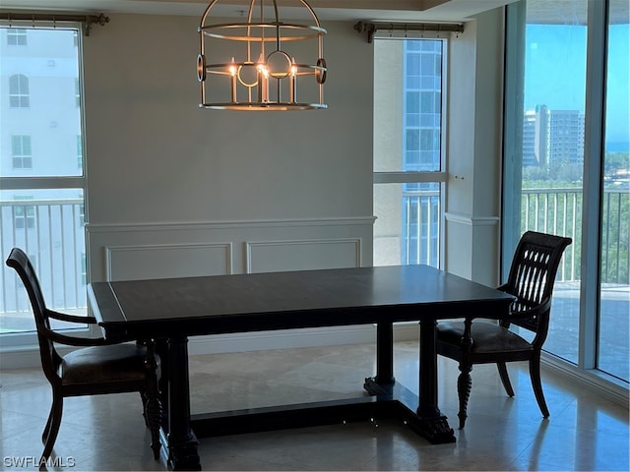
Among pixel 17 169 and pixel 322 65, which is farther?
pixel 17 169

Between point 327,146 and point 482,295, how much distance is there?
80.1 inches

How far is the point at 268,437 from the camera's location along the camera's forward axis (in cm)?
383

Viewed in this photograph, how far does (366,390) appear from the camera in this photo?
4.48 metres

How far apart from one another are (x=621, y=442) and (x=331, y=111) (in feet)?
9.22

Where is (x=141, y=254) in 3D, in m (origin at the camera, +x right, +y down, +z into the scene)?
(-1.14, 0.12, 5.15)

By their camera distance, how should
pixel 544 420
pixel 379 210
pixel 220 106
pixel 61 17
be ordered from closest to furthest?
1. pixel 220 106
2. pixel 544 420
3. pixel 61 17
4. pixel 379 210

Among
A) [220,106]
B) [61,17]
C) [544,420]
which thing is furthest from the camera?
[61,17]

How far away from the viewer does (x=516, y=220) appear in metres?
5.37

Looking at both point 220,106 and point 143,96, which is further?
point 143,96

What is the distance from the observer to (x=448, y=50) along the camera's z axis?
5.65 meters

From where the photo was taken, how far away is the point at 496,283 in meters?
5.56

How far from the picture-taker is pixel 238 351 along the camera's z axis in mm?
5402

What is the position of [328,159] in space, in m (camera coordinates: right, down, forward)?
(0.09, -0.53, 5.40)

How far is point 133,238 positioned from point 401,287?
6.66 ft

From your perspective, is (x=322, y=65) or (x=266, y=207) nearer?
(x=322, y=65)

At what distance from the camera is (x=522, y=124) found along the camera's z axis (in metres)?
5.24

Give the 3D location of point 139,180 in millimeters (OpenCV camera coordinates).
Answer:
(-1139, -361, 5082)

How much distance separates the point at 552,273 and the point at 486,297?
1.83ft

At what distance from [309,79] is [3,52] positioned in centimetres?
196

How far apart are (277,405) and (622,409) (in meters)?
1.85

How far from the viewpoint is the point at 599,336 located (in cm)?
456

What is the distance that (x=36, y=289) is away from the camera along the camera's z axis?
144 inches
